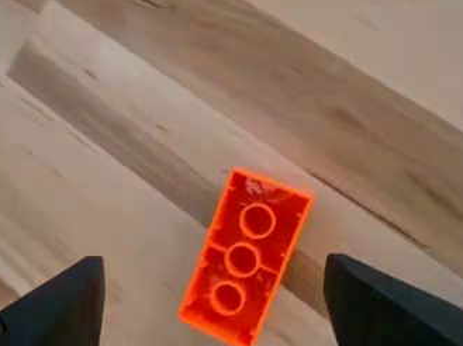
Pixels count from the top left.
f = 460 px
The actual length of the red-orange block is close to 2.5 in.
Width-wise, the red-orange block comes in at 1.2 in.
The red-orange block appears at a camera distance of 6.8 in.
